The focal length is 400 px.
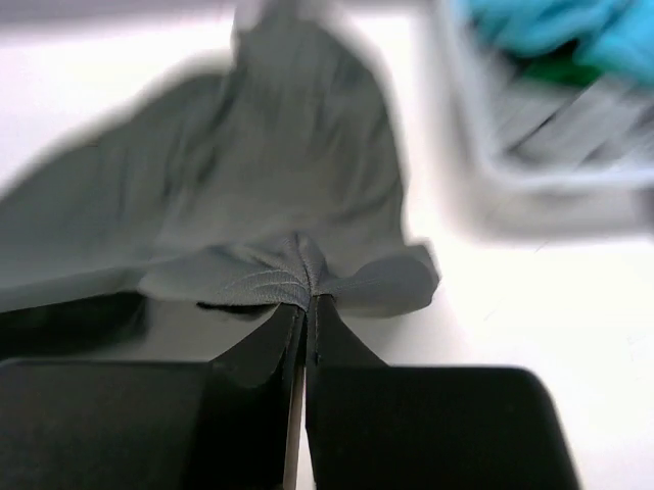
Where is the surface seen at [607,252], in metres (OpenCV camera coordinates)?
(0.291, 0.002, 0.411)

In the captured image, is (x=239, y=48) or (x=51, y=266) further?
(x=239, y=48)

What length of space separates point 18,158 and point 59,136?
50 millimetres

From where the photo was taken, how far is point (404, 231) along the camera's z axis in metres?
0.407

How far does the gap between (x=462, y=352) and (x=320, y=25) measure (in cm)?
41.3

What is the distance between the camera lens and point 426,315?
1.287 ft

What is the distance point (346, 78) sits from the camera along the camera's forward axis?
45.1cm

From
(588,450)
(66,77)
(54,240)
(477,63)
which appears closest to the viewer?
(588,450)

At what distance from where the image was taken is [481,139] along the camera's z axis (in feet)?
1.086

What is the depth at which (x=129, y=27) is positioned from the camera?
501 millimetres

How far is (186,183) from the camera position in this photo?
0.415m

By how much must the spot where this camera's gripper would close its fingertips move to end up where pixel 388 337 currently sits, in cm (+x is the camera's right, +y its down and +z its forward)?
(6.6, 6.7, 23.7)

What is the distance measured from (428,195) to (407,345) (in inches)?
6.33

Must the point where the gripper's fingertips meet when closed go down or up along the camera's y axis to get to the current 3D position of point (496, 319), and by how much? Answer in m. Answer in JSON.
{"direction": "down", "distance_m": 0.050}

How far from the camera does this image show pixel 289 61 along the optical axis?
0.458 m

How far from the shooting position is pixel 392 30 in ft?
1.629

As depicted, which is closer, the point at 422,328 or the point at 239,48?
the point at 422,328

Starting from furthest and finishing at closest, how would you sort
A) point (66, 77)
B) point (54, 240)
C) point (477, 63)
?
1. point (66, 77)
2. point (477, 63)
3. point (54, 240)

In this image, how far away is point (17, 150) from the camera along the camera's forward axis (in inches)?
17.71

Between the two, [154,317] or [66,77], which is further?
[66,77]

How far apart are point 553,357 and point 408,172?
23.6 centimetres

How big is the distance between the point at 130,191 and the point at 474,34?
43.0 centimetres

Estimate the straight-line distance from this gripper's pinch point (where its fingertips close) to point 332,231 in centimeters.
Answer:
22.6

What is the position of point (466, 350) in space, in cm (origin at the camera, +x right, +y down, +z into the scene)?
(13.3, 9.6, 38.2)

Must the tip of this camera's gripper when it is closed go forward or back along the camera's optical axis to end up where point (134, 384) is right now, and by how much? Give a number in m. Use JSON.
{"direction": "back", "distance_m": 0.117}

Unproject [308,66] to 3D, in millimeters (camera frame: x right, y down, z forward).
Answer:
(-22, -211, 455)

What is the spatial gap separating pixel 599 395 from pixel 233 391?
43.8 cm
